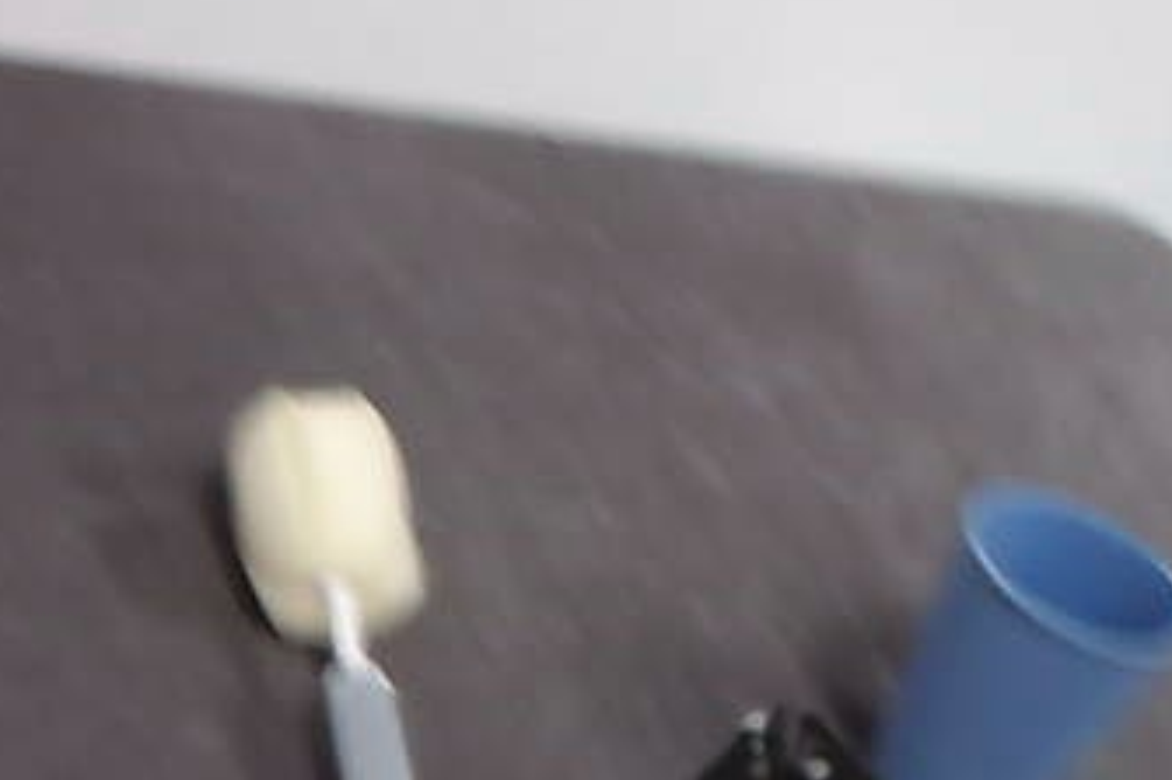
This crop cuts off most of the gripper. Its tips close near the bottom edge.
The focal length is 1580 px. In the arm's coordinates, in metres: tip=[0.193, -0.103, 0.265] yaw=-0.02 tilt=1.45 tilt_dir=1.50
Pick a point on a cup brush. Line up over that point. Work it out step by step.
Cup brush: at (348, 662)
Going straight down, the gripper lands: below the picture
Offset right in the picture ≈ -0.054 m
Offset up in the picture ≈ 0.288 m
Picture right, in the arm's axes = (cos(yaw), sin(yaw)) = (cos(-0.02), sin(-0.02)) = (1.000, -0.020)
Picture up, in the arm's axes = (-sin(yaw), cos(yaw)) = (0.020, 1.000)
Move = offset right · picture right + offset up · picture up = -0.054 · (1.000, -0.020) + 0.288 · (0.020, 1.000) = (-0.048, 0.289) m
Goal = tip + move = (0.193, -0.103) + (-0.048, 0.289) = (0.145, 0.186) m
Length of the move = √((-0.048)² + 0.289²) = 0.293 m
Lined up before moving (within 0.02 m)? 0.293 ≥ 0.02, so no
